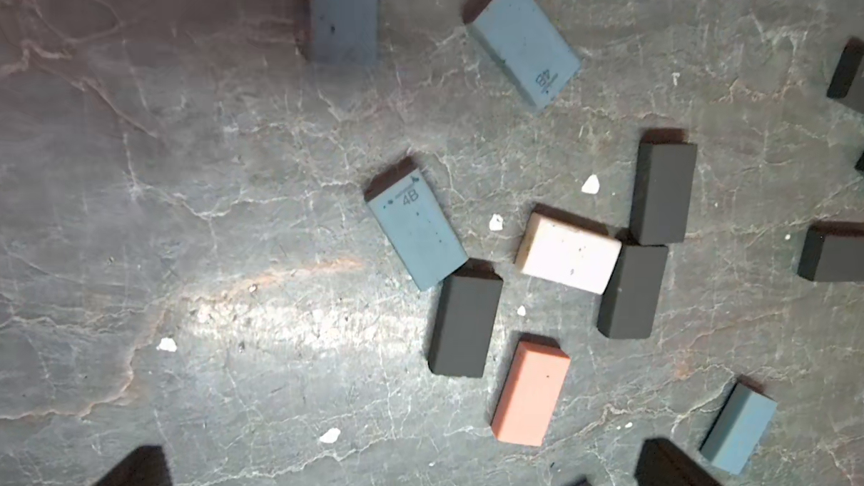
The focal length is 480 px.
Horizontally, the gripper falls on this side of the white eraser at [566, 255] in the photo: left
Vertical direction in the photo, the white eraser at [566, 255] to the orange eraser at [538, 370]: down.
Relative to the gripper, the orange eraser at [538, 370] is on the right.
